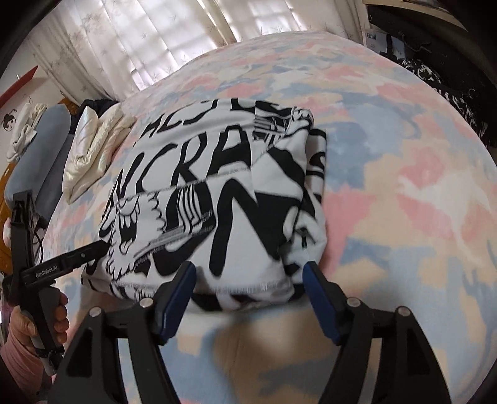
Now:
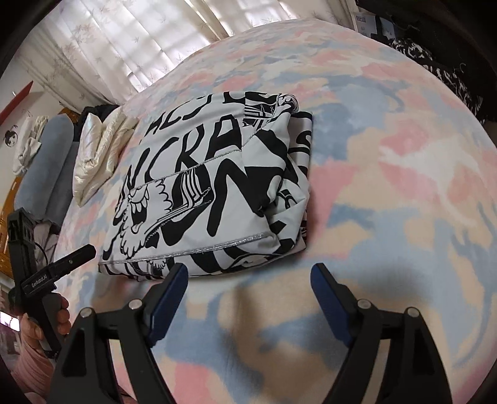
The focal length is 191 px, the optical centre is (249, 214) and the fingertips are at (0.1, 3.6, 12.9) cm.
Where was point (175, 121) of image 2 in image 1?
[175, 125]
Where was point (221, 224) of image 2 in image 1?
[226, 263]
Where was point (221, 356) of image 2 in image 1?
[217, 395]
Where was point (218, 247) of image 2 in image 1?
[222, 290]
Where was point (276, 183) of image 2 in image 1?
[293, 217]
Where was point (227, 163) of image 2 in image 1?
[233, 184]
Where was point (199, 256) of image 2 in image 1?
[198, 296]
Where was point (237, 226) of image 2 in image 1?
[247, 268]
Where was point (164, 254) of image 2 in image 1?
[155, 285]
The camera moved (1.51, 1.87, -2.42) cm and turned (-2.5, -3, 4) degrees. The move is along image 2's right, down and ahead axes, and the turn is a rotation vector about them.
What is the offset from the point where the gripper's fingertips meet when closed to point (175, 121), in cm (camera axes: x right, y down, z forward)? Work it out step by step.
In image 1: (175, 125)
Lens distortion: too large to triangulate
Depth ≈ 27.3 cm
Right of the camera ≈ -12.2 cm
Down from the camera ≈ -15.4 cm
Offset = (right, down, depth) − fingertips = (-12.2, -15.4, 27.3) − (0.1, 3.6, 12.9) = (-12.3, -19.0, 14.4) cm
Between the fingers? no
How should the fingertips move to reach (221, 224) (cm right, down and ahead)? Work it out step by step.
In image 1: (226, 263)
Lens distortion: small
Without the rotation = (226, 263) rotated by (2.5, 3, -4) degrees = (239, 255)
Shift in y = 255 − 224 = 31 px
Pixels from centre = 255 − 214 = 41 px
Depth = (focal length × move down − pixels from centre × move ahead) ÷ shift = (191 × 1.87 − 41 × (-2.42)) ÷ 31 = (357.17 − (-99.22)) ÷ 31 = 456.39 ÷ 31 = 14.7 cm
Right of the camera = (x − centre x) × depth ÷ focal length = (221 − 249) × 14.7 ÷ 191 = -2.2 cm
Down from the camera = (y − centre y) × depth ÷ focal length = (224 − 214) × 14.7 ÷ 191 = 0.8 cm
Offset = (right, down, depth) − fingertips = (-2.2, 0.8, 14.7) − (0.1, 3.6, 12.9) = (-2.3, -2.8, 1.8) cm
Between the fingers? no
